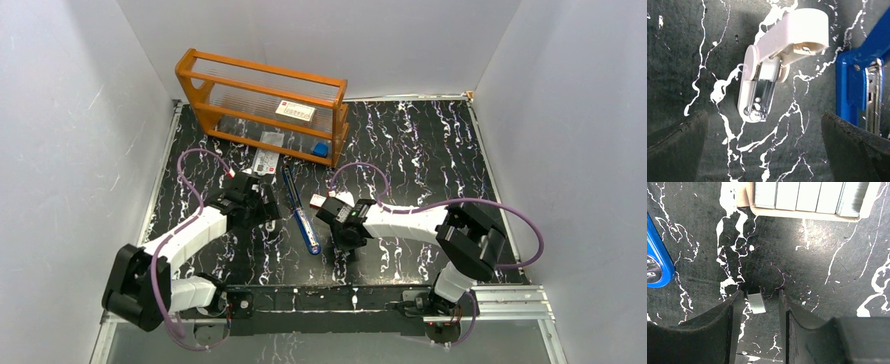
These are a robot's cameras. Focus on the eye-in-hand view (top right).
Input: How far ahead of the fingertips, in the direction they point, is the small white gadget at column 779, row 64?
(A) 2.3 cm
(B) 5.0 cm
(C) 10.9 cm
(D) 23.8 cm
Output: A
Input: What lateral offset do the fingertips have to make up to be aligned with the small white gadget at column 779, row 64 in cm?
Output: right by 1.0 cm
